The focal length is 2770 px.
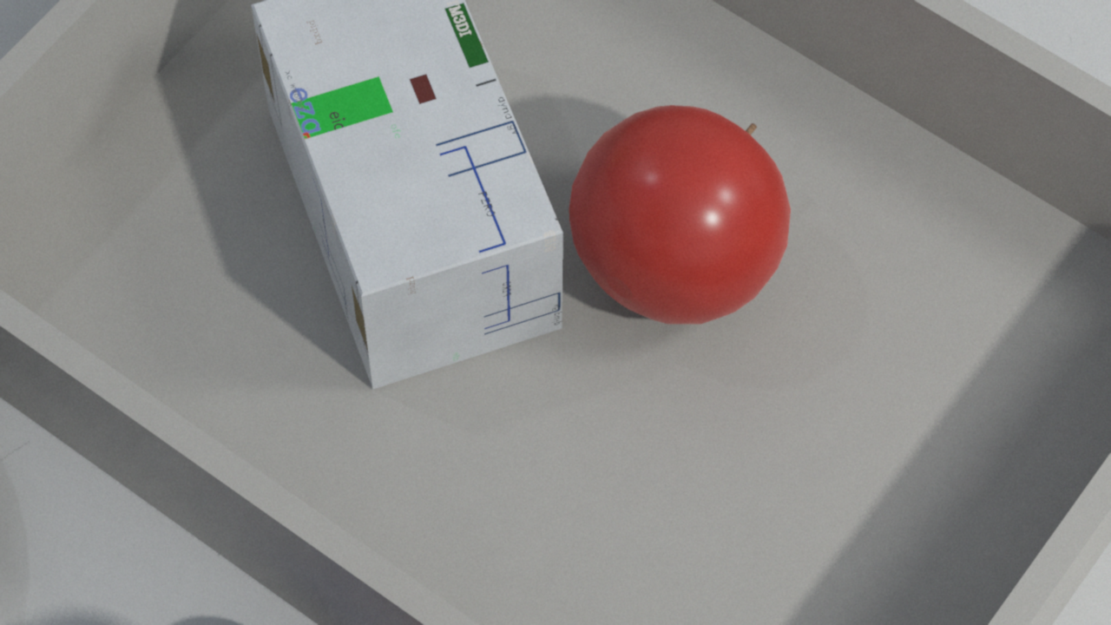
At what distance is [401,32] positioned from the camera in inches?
38.27

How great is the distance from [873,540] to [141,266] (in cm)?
28.3

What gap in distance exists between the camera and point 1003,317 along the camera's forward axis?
3.281 ft

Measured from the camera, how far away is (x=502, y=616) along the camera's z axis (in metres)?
0.945

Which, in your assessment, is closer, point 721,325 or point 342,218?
point 342,218

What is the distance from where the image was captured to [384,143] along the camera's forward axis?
3.119 ft

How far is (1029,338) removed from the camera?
996mm

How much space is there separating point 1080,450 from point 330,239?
0.899 ft

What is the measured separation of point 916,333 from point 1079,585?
4.31 inches

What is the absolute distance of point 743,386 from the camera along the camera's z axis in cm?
98.7

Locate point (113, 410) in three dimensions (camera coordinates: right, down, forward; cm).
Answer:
(-14.5, 3.2, 90.7)

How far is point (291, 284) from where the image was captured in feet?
3.299

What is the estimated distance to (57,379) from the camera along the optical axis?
36.28 inches

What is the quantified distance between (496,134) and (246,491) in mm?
156

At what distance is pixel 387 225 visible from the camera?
0.935 metres

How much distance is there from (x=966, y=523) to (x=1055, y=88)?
15.5cm

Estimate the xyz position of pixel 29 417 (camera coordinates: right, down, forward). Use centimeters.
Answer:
(-18.7, 3.7, 98.2)

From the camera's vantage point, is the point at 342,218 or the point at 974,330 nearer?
the point at 342,218

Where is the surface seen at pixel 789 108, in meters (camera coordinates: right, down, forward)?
(0.088, -0.077, 1.041)

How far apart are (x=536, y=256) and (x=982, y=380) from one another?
0.171 metres
